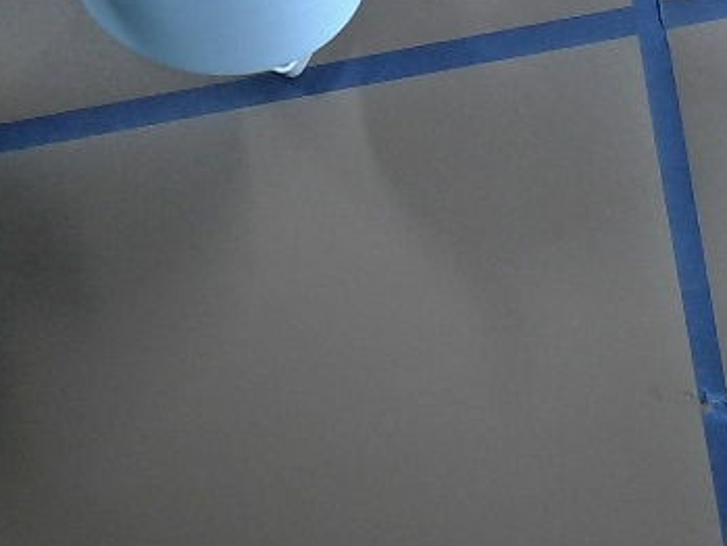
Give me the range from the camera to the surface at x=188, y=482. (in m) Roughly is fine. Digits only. 0.34
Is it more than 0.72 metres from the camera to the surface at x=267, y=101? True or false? false
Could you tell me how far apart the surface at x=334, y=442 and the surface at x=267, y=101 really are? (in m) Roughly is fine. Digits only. 0.12
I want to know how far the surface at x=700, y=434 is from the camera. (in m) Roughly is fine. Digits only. 0.32
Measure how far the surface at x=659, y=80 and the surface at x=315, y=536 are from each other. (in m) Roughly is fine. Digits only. 0.20
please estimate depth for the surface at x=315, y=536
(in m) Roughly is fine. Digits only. 0.34
